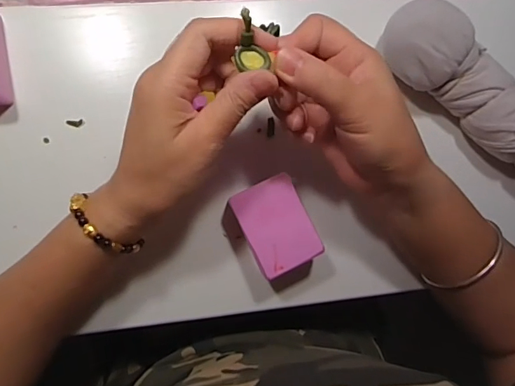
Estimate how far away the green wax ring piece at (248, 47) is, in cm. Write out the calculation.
Edges: (242, 9), (270, 69)
Actual span ≈ 3.7 cm
Apparent span = √((270 - 242)² + (69 - 9)²) = 66 px
Focal length ≈ 430 px
Distance from the camera = focal length × actual span / apparent span = 430 × 3.7 / 66 = 24.1 cm
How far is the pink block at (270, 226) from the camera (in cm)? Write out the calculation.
Edges: (256, 184), (297, 267)
Actual span ≈ 7.2 cm
Apparent span = √((297 - 256)² + (267 - 184)²) = 93 px
Distance from the camera = focal length × actual span / apparent span = 430 × 7.2 / 93 = 33.3 cm
